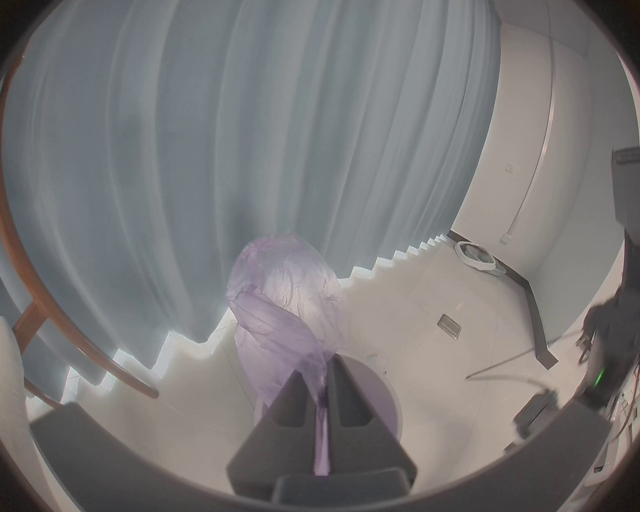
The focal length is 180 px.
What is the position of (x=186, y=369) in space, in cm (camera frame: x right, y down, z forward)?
(-37.1, 31.2, 38.0)

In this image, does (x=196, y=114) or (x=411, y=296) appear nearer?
(x=196, y=114)

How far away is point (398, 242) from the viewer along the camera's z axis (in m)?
0.97

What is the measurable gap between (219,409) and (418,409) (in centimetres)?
53.9

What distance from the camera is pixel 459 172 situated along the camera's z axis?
104.0 centimetres

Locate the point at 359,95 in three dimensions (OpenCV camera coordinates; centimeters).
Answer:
(9.3, -37.6, 33.8)

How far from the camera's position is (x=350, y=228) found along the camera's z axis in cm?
65.7

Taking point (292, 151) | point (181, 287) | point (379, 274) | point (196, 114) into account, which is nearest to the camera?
point (196, 114)

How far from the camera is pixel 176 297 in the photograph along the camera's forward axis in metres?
0.31

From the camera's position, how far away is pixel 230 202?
35.8 centimetres

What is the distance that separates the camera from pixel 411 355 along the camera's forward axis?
55.0 cm

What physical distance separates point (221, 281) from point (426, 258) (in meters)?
1.27

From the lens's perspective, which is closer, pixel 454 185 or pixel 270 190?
pixel 270 190

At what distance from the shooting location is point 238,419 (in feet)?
1.04

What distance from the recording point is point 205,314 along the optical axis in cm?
40.6

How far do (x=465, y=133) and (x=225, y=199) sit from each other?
52.76 inches

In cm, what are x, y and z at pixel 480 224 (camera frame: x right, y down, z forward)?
(161.7, -32.9, 145.5)

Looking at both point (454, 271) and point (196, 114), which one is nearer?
point (196, 114)

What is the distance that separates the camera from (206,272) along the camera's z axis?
38.8 cm

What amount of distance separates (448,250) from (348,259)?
122.8cm

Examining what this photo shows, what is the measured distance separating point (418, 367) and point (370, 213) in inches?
22.61

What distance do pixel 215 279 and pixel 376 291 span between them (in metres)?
0.67

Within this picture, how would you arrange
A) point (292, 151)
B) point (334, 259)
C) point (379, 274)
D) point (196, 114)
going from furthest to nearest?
point (379, 274) → point (334, 259) → point (292, 151) → point (196, 114)
